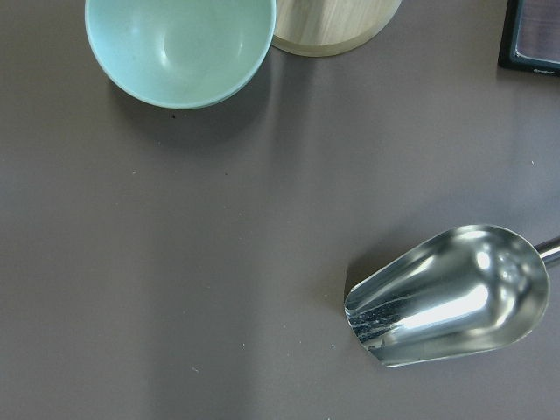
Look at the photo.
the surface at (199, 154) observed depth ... 13.5 in
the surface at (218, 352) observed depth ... 13.6 in
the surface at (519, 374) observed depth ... 13.4 in
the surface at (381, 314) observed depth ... 13.1 in
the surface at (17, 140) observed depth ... 13.6 in
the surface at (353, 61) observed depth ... 13.3 in
